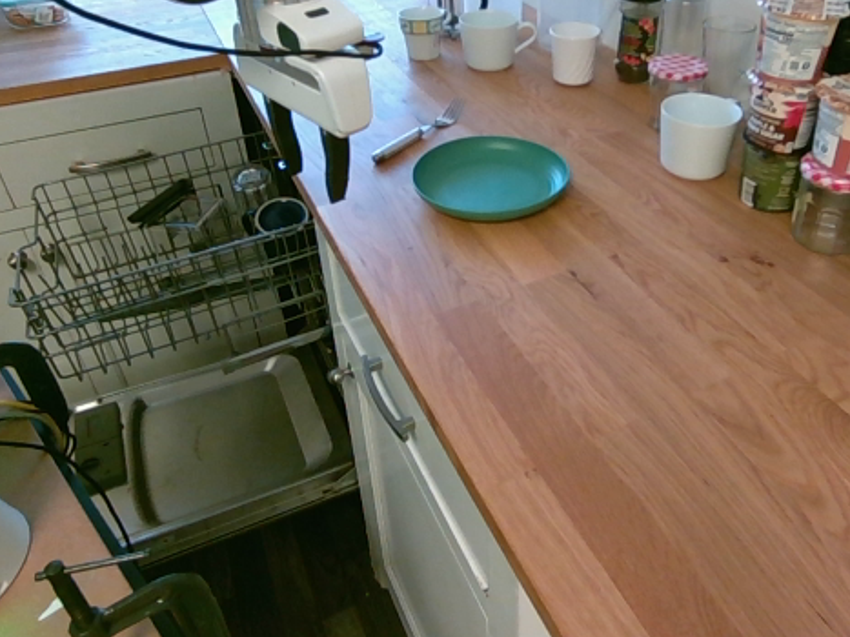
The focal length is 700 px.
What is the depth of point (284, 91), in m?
0.71
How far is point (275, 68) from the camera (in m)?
0.70
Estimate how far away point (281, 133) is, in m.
0.77
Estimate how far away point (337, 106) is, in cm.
64.0
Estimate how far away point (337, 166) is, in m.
0.72
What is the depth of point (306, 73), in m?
0.66
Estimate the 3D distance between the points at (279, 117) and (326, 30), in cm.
17.1
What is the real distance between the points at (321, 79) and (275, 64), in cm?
10.3
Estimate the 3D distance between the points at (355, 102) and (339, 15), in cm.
8.1
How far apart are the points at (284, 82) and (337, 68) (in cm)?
9.4
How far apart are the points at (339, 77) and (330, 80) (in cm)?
1.0
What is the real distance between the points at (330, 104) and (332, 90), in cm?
1.5
